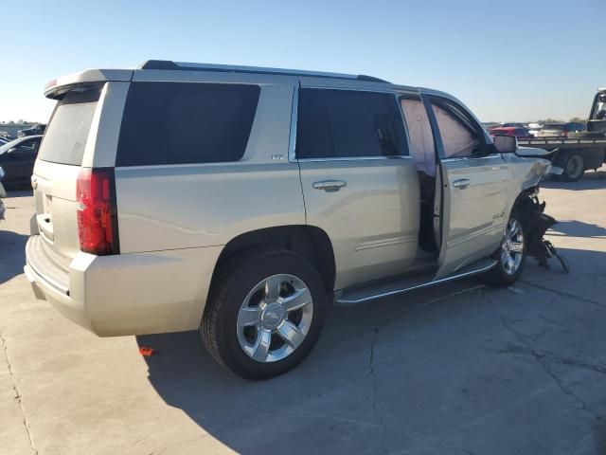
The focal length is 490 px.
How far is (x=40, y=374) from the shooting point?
11.7 ft

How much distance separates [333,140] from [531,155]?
2933mm

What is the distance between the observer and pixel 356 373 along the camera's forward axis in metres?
3.51

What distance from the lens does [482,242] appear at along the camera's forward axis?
15.7ft

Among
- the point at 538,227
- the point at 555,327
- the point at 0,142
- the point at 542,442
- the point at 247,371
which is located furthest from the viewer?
the point at 0,142

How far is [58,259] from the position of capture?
10.5 feet

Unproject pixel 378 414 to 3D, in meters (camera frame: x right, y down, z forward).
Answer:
(0.46, 1.14, 3.00)

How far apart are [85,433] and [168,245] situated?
1197mm

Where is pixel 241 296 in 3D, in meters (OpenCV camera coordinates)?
(-0.40, 0.44, 3.18)

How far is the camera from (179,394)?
10.8 ft

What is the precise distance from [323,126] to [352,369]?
1806 mm

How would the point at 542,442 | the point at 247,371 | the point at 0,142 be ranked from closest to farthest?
the point at 542,442
the point at 247,371
the point at 0,142

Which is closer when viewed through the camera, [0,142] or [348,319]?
[348,319]

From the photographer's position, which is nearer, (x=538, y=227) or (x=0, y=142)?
(x=538, y=227)

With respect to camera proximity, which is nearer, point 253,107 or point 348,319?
point 253,107

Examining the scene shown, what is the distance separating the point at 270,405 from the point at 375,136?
221 centimetres

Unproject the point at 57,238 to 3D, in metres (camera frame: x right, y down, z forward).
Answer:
(-1.59, 0.07, 3.18)

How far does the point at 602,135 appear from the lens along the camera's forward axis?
1648 centimetres

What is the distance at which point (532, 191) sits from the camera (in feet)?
18.6

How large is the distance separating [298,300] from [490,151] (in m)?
2.74

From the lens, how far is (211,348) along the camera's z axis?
324cm

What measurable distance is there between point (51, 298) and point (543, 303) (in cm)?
441

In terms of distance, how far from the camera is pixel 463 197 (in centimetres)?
437
